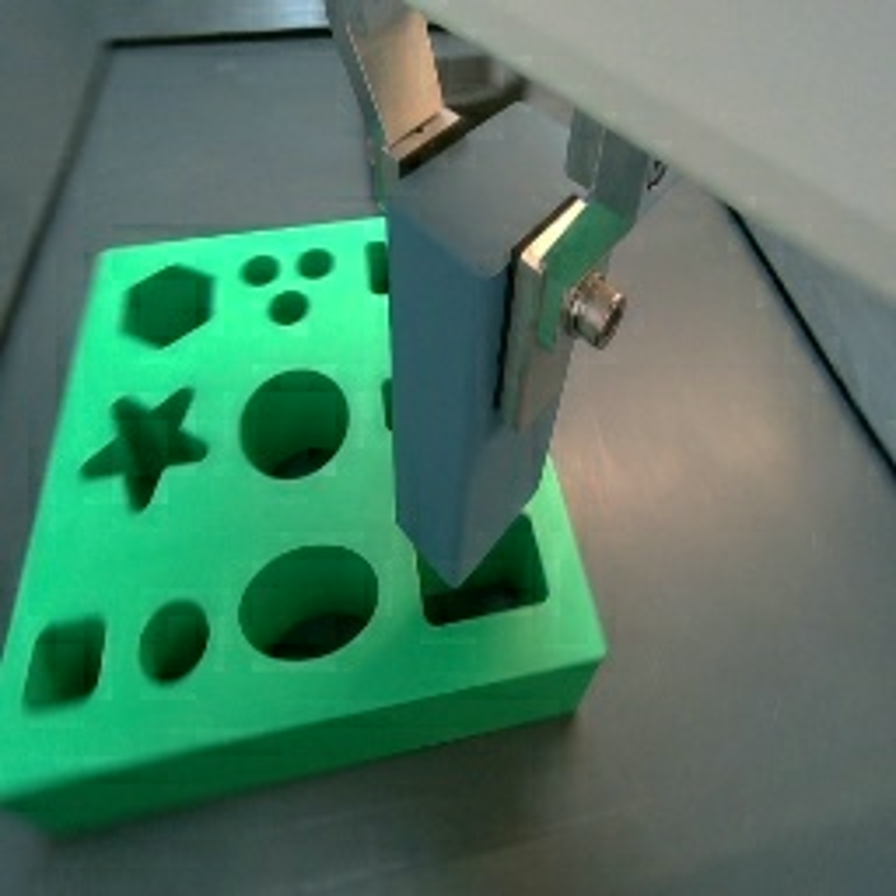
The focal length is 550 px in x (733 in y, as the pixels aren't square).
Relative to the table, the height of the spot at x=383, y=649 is 4.9 centimeters.
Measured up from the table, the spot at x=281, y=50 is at 0.0 centimeters.
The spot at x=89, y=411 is 5.0 centimeters above the table.
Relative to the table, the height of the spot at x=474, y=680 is 4.9 centimeters.
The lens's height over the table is 25.2 centimeters.
